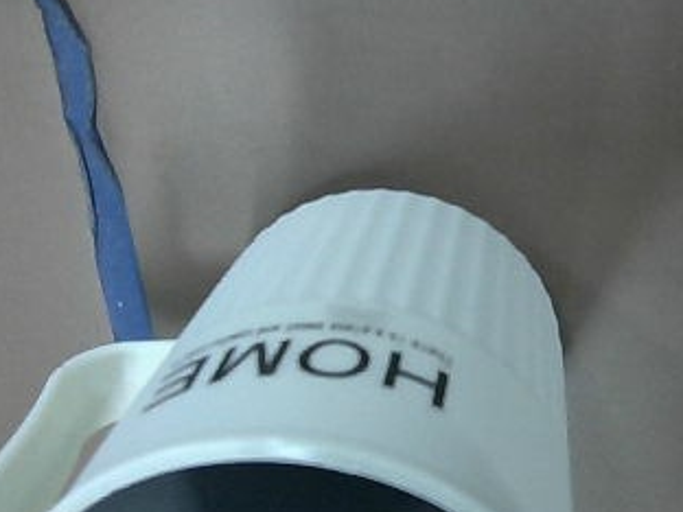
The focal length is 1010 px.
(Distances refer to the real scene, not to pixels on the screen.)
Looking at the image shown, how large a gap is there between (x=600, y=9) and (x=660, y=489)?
0.388ft

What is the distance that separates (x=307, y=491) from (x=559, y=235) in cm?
8.2

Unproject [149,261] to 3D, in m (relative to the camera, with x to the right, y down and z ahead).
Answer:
(-0.044, 0.001, 0.246)

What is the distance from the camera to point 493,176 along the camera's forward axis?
21.7 cm

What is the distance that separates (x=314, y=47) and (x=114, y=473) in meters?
0.109

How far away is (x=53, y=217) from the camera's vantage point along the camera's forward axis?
0.247 metres

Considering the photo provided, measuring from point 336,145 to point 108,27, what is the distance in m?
0.053

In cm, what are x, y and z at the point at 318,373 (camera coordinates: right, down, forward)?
(-0.3, 1.7, 14.6)

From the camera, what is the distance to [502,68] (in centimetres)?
20.7

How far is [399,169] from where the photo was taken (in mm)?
222

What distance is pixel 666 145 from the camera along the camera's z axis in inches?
8.09

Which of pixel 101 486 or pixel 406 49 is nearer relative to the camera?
pixel 101 486

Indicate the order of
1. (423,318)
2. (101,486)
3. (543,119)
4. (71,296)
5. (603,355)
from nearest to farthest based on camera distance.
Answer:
(101,486)
(423,318)
(543,119)
(603,355)
(71,296)

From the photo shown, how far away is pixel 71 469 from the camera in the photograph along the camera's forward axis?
20.0 cm

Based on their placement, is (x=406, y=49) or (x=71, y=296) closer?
(x=406, y=49)

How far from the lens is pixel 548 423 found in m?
0.168

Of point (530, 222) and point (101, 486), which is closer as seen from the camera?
point (101, 486)

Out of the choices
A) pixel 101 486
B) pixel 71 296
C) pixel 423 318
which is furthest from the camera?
pixel 71 296

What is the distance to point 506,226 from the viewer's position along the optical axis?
221 mm

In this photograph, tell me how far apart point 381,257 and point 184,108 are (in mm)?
67

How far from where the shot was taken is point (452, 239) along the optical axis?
0.656 ft

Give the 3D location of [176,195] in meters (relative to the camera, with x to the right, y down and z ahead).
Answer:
(-0.037, -0.013, 0.237)
